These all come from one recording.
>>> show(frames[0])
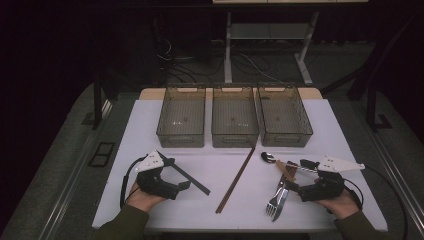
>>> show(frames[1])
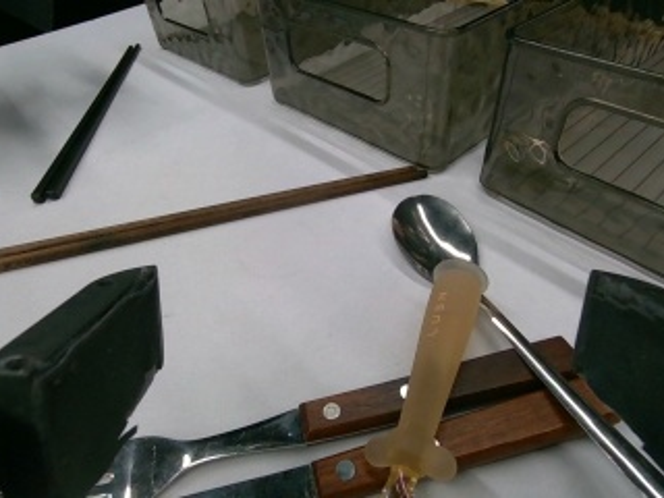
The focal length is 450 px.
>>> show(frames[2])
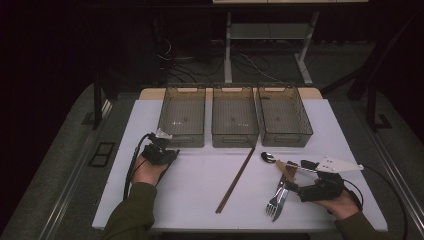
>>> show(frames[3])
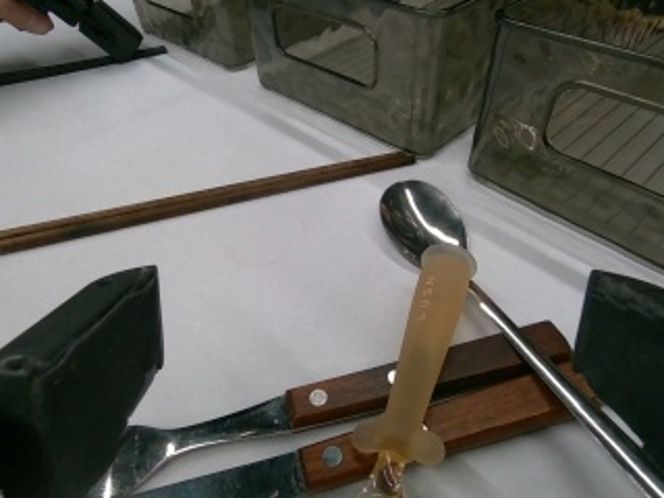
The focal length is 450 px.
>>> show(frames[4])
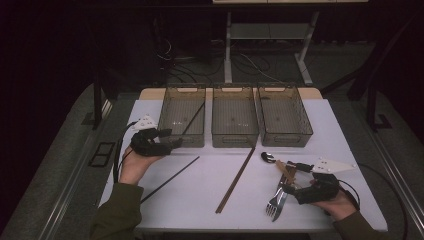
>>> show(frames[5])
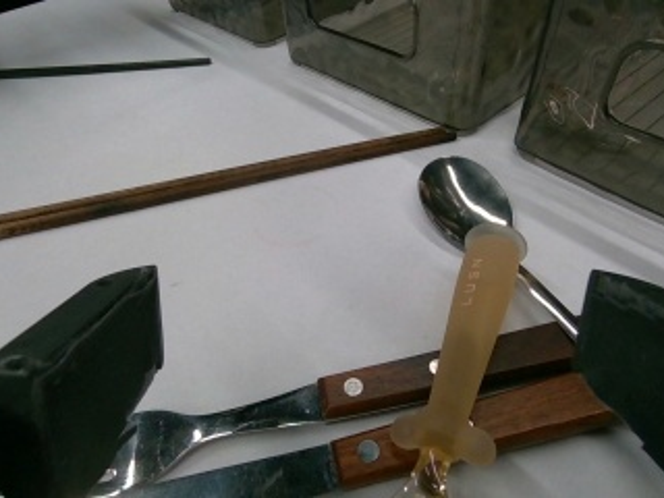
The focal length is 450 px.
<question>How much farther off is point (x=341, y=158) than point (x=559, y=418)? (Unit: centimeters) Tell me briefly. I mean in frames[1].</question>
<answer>Roughly 12.2cm.</answer>
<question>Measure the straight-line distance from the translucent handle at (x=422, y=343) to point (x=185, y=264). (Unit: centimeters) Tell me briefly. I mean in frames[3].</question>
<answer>Estimated: 11.2cm.</answer>
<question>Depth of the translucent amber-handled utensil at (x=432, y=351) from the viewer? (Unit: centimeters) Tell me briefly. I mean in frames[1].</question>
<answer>Roughly 14.9cm from the viewpoint.</answer>
